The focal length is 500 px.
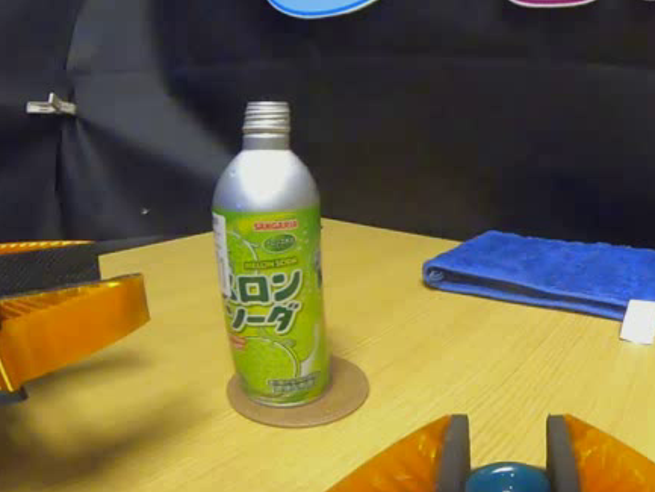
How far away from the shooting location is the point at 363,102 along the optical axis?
728mm

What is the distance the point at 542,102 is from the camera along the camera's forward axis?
0.542 metres

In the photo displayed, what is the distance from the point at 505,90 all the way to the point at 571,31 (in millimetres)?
126

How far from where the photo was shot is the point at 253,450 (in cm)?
26.2

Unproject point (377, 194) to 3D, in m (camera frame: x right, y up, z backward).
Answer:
(0.081, 0.096, -0.793)

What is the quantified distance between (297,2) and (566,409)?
2.518 ft

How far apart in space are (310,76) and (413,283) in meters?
0.452

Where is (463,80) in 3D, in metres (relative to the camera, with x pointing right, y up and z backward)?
(0.174, 0.255, -0.602)

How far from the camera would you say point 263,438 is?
274mm

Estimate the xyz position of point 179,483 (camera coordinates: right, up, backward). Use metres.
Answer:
(-0.094, -0.142, -0.228)

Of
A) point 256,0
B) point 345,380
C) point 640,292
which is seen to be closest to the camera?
point 345,380

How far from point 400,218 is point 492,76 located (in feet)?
1.005

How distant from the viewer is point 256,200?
10.60 inches

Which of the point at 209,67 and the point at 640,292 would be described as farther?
the point at 209,67

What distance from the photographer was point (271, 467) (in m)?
0.246

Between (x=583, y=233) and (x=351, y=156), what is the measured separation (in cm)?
39.9

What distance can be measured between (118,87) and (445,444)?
0.996m

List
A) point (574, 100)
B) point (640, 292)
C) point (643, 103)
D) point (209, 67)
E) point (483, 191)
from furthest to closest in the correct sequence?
point (209, 67), point (483, 191), point (574, 100), point (643, 103), point (640, 292)

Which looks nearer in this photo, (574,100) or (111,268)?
(574,100)

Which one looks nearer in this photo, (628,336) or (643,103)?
(628,336)

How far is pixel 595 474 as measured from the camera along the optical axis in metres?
0.088

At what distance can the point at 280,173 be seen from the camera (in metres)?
0.273

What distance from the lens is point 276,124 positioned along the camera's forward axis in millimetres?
275
